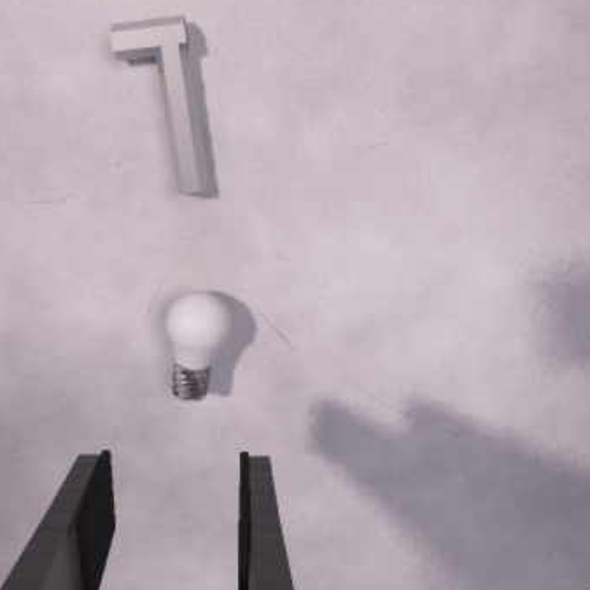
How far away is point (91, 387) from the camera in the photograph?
182 millimetres

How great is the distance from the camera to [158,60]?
14.1 cm

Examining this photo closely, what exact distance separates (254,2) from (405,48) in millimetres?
43

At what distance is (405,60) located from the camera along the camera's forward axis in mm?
152

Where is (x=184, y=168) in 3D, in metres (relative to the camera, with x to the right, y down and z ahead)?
(-0.031, -0.035, 0.150)

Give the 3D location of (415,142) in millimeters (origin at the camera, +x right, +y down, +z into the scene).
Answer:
(34, -44, 161)

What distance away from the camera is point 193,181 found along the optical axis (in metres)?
0.15

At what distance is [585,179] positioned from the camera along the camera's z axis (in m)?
0.17

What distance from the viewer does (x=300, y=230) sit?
168 mm

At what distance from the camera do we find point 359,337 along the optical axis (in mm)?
184

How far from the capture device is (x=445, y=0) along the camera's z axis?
147 mm
